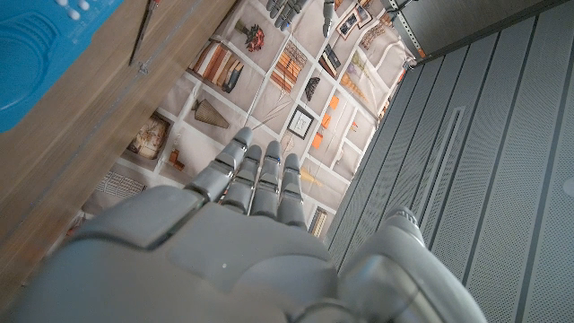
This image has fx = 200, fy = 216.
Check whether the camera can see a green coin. No
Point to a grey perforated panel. x=484, y=180
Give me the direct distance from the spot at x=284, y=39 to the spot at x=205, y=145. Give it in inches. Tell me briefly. ~20.1 in
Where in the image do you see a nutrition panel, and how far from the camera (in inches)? I can't see the nutrition panel here.
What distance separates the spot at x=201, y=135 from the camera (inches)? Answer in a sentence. The depth is 28.7 in.
